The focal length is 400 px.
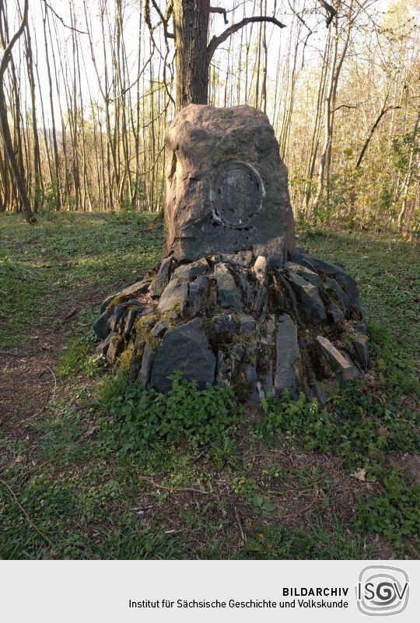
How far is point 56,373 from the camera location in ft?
12.4

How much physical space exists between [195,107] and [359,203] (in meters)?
7.20

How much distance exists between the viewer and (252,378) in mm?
3254

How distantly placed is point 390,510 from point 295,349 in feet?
4.50

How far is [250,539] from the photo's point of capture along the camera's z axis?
2.32 m

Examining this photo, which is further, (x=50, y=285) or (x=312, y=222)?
(x=312, y=222)

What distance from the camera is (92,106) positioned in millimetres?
16234

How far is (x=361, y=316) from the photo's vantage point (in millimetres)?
4266

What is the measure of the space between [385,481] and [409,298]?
361cm

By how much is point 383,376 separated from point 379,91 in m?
11.6

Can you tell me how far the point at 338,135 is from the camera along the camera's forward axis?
1242 cm

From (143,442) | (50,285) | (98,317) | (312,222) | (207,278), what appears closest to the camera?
(143,442)

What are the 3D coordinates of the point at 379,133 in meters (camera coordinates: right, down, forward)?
(4.98, -5.22, 11.83)

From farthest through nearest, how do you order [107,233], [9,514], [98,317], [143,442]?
[107,233], [98,317], [143,442], [9,514]

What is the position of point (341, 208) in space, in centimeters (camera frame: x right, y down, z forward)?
(324, -254, 992)

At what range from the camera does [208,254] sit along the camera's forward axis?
4070mm

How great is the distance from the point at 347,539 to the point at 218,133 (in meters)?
3.51

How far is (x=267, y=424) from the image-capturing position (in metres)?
3.03

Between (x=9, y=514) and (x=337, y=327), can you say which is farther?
(x=337, y=327)

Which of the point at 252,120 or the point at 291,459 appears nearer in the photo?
the point at 291,459

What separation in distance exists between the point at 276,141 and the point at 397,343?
98.5 inches

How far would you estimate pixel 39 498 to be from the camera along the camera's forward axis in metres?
2.53

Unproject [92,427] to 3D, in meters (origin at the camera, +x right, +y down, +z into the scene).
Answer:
(-0.90, 0.89, 3.09)
